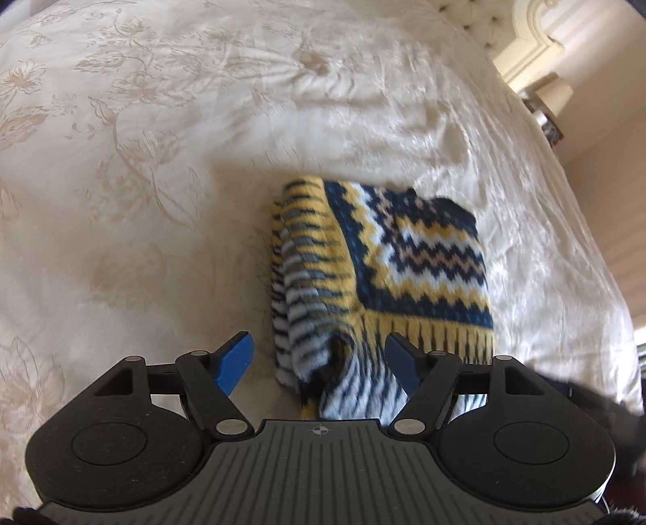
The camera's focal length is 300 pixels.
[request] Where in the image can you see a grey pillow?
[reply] I don't see a grey pillow.
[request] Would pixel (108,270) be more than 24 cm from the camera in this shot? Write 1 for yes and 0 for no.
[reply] 0
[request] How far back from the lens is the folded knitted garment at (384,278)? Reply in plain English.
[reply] Measured from the camera, the folded knitted garment at (384,278) is 22.0 cm away.
